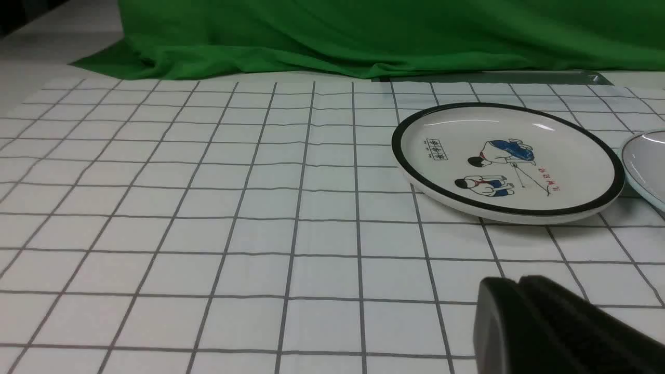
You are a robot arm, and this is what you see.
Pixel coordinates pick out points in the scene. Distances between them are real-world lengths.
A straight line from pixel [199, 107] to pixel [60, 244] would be 22.7 cm long.
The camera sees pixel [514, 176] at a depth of 39.4 cm.
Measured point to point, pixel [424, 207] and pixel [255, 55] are 34.0 cm apart.
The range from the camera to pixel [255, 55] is 59.5 cm.
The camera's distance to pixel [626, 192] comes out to 38.4 cm.
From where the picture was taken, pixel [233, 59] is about 58.2 cm away.
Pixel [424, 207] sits 36.6 cm from the camera.
